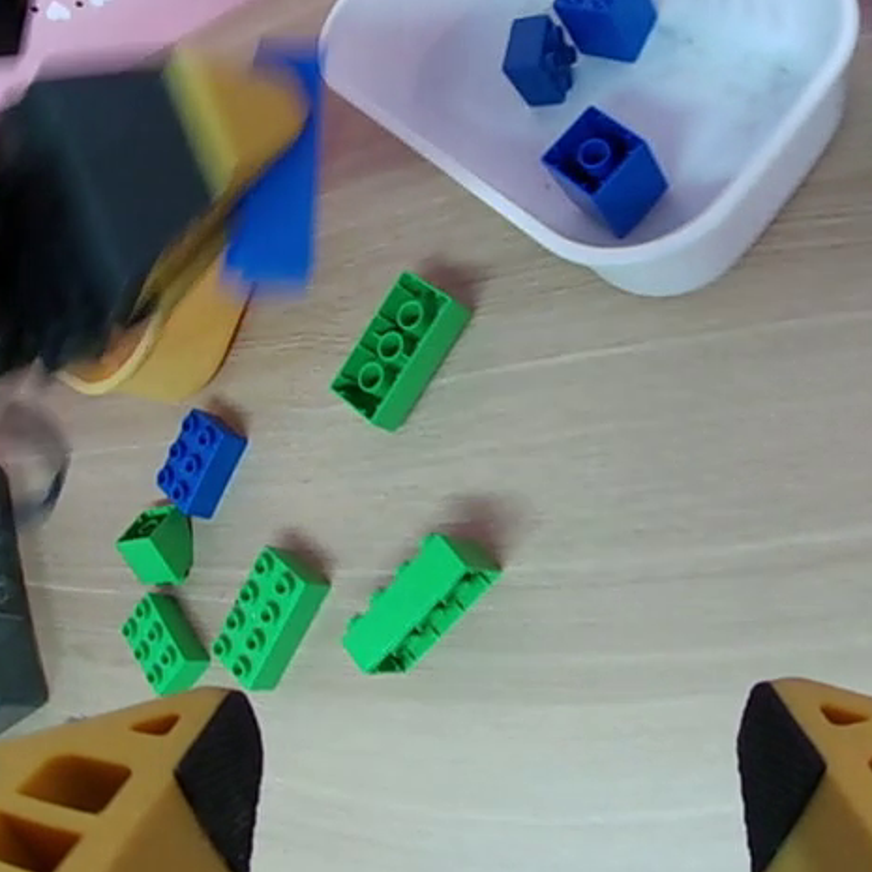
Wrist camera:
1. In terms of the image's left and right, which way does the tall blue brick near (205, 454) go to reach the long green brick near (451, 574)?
right
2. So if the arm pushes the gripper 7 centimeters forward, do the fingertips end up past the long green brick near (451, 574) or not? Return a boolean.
false
